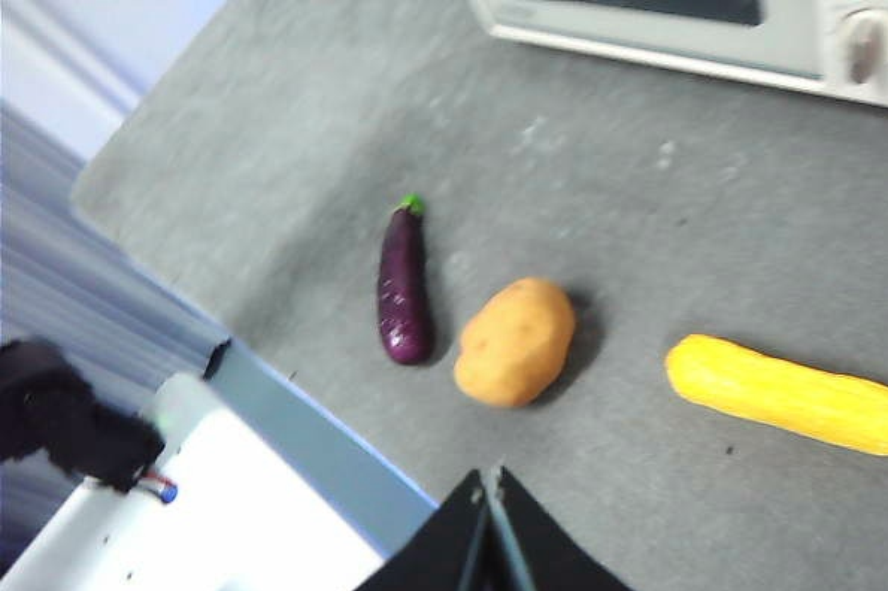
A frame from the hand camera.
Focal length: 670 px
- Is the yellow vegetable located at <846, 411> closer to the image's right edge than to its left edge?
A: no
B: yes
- B
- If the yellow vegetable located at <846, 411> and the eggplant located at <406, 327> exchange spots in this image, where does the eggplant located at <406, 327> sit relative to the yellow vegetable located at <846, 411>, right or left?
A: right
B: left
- A
